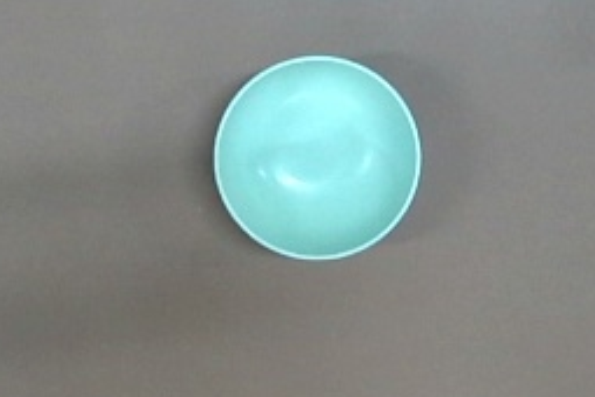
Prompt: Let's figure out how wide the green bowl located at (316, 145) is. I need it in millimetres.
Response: 138 millimetres.

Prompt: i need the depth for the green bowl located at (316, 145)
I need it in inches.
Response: 25 inches.

